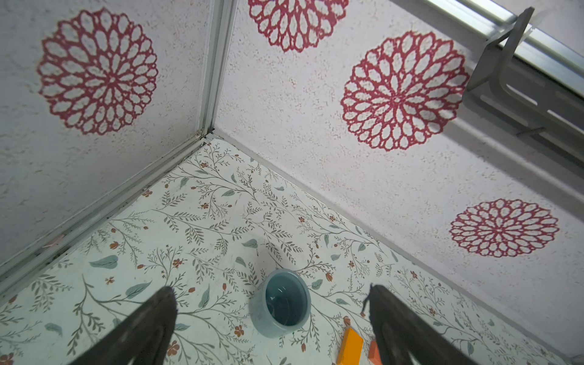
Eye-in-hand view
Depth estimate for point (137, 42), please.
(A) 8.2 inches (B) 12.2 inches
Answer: (B) 12.2 inches
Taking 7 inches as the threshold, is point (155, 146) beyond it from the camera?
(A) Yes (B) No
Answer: (A) Yes
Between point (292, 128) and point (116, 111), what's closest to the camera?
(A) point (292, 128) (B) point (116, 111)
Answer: (B) point (116, 111)
